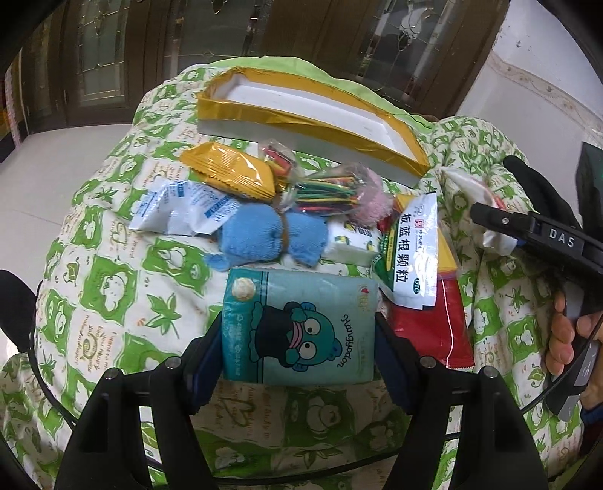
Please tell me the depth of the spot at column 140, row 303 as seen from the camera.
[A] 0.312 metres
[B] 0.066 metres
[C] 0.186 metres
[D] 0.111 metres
[D]
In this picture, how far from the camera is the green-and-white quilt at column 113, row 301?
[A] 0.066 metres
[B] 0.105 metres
[B]
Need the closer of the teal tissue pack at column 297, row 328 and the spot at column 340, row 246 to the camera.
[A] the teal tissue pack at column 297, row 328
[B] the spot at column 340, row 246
[A]
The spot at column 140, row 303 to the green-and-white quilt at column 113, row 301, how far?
0.021 metres
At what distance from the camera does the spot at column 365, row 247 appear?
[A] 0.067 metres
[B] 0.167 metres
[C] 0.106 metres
[B]
